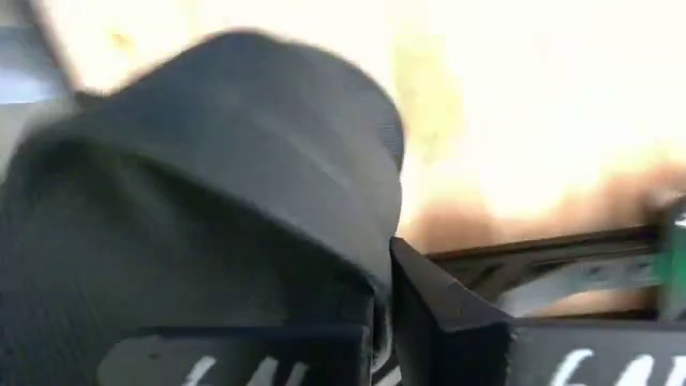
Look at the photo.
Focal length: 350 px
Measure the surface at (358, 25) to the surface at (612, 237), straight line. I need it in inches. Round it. Roughly 7 in.
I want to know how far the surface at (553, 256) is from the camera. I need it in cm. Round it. Roughly 19 cm.
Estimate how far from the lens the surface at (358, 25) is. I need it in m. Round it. Roughly 0.17 m.
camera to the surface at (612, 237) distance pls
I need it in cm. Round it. Roughly 19 cm.
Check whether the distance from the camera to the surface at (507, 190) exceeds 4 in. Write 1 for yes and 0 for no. 1
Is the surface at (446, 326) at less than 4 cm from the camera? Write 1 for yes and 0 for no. 0
